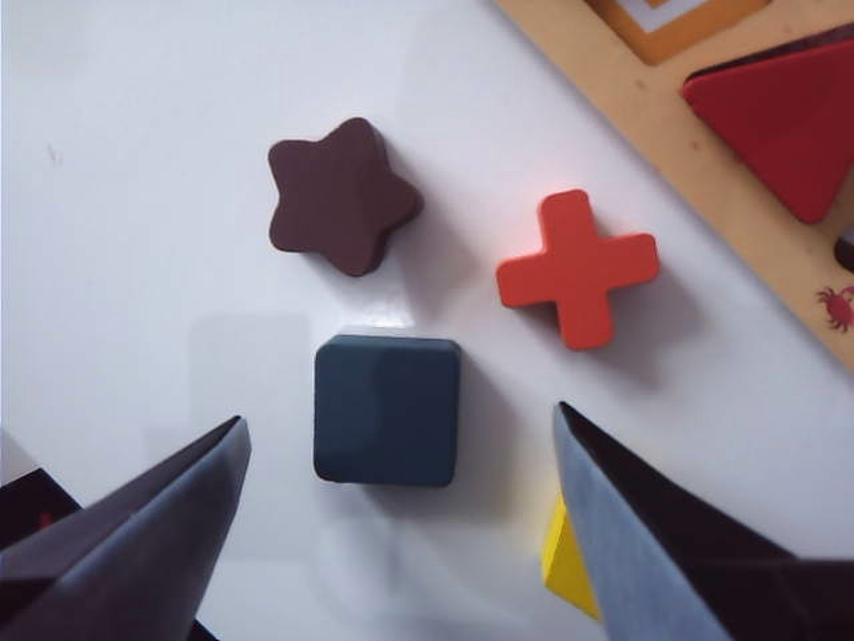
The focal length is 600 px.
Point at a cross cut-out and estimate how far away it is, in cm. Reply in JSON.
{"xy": [579, 266], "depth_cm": 13.6}
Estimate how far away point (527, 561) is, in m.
0.16
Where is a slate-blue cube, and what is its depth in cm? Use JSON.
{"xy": [387, 390], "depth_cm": 14.4}
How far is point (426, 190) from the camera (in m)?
0.15
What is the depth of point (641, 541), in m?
0.08
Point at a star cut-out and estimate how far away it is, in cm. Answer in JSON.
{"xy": [342, 199], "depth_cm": 13.8}
